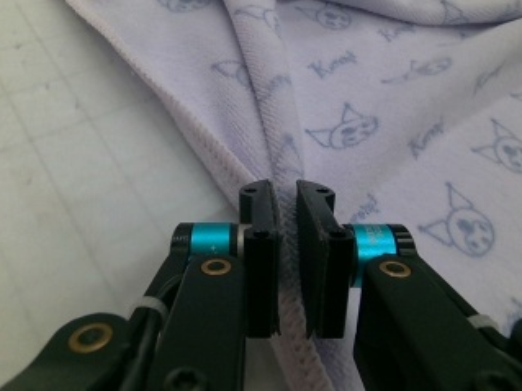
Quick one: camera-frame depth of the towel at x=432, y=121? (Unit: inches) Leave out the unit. 6.3
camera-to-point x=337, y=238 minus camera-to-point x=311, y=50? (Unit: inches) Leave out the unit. -3.7
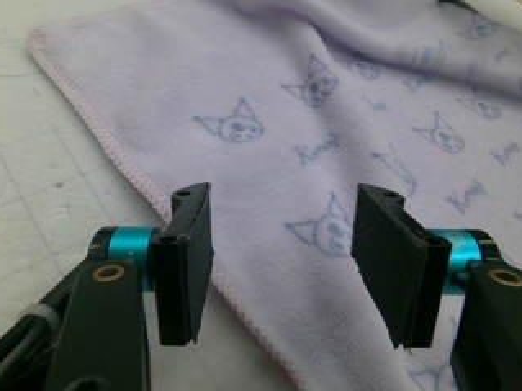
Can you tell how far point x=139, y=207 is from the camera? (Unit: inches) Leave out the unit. 4.8
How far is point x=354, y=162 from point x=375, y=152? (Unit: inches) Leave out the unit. 0.5
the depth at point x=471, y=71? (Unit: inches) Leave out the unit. 9.3
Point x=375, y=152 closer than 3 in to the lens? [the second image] No.
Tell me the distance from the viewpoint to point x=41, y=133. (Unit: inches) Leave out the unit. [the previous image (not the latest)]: 4.7
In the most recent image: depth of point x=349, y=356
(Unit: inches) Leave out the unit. 4.4
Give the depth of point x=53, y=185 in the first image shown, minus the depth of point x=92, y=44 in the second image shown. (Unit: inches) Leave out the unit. -2.1
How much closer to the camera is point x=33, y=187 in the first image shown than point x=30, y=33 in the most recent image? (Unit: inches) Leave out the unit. 1.9
